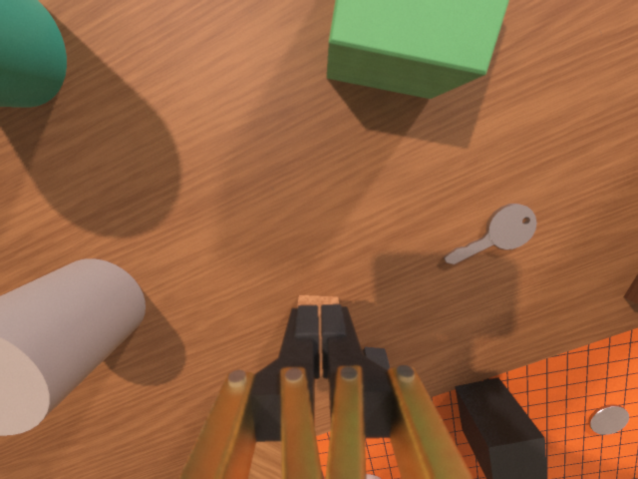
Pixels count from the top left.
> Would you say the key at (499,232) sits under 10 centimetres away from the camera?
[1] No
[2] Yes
1
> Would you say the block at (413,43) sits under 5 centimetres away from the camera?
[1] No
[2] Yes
1
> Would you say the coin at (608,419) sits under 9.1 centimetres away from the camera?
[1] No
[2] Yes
1
